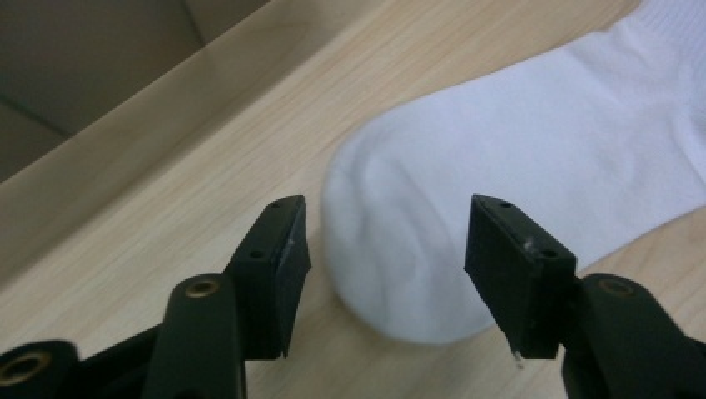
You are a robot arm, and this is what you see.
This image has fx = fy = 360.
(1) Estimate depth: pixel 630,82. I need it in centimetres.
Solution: 15.7 centimetres.
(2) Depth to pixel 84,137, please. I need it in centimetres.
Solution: 13.1 centimetres.
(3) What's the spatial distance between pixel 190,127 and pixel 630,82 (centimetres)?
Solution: 18.6 centimetres.
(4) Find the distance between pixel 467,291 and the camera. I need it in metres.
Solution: 0.129 metres.
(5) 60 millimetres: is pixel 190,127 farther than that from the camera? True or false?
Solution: True.
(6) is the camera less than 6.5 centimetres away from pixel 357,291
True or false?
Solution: False.
